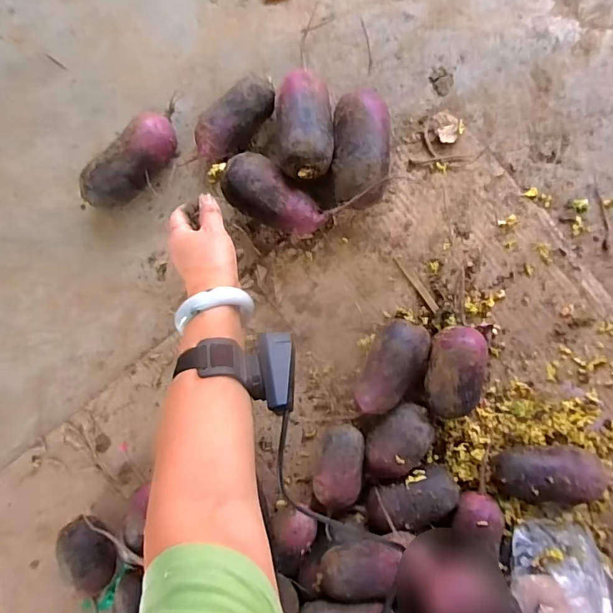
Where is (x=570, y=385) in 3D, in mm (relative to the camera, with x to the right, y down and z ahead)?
(297, 89, 530)

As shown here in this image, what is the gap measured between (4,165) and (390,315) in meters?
0.510

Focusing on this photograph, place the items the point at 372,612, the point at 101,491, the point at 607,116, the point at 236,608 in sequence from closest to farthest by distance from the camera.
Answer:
1. the point at 236,608
2. the point at 372,612
3. the point at 607,116
4. the point at 101,491

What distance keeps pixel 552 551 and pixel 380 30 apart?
614 mm

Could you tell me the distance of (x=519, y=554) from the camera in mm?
504

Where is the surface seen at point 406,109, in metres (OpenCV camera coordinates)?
(0.117, -0.230, 0.559)

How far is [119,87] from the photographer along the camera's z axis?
0.604 meters

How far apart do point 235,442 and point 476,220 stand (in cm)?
36.8

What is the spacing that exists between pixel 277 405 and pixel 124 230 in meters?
0.344

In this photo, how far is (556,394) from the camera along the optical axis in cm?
53.2

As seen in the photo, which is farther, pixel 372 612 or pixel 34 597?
pixel 34 597

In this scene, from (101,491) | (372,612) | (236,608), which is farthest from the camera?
(101,491)

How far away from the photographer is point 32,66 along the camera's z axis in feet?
1.999

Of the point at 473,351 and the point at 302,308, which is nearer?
the point at 473,351

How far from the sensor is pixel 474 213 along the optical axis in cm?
54.3

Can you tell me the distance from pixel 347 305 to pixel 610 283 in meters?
0.294

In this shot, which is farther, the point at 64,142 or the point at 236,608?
the point at 64,142

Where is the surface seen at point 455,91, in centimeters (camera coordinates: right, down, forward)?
(17.2, -24.7, 55.0)

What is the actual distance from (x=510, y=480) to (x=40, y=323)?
0.607 m

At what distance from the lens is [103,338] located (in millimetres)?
614

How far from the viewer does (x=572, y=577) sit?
485 millimetres

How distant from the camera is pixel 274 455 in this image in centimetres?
58.2

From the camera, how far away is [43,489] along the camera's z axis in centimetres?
63.1
